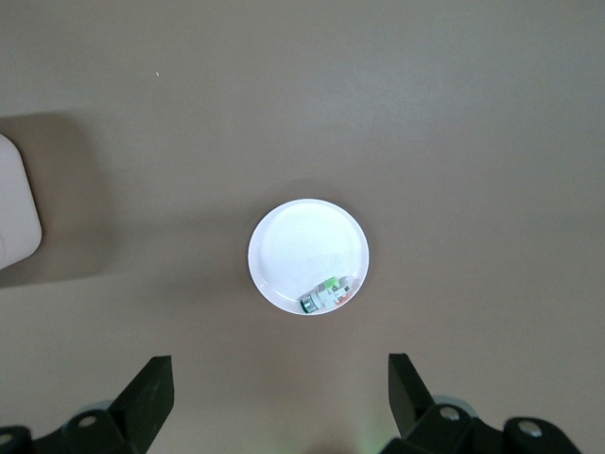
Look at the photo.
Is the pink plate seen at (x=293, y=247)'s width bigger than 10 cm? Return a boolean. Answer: true
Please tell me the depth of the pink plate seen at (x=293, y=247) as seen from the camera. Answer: 57.0 cm
